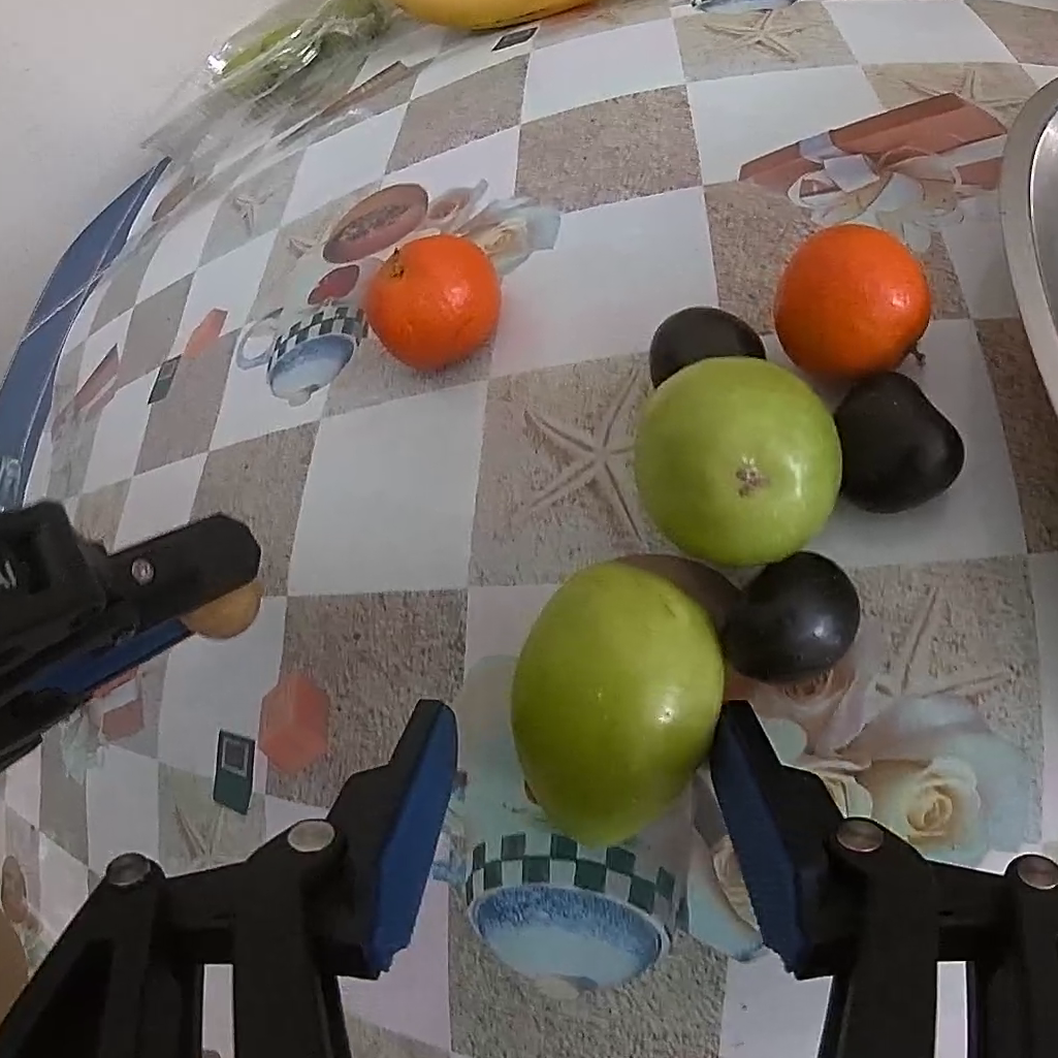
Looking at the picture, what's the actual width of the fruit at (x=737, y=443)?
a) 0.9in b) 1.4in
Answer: b
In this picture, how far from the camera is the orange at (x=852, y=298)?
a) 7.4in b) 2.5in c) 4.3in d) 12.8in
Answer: c
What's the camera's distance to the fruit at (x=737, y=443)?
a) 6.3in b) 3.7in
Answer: b
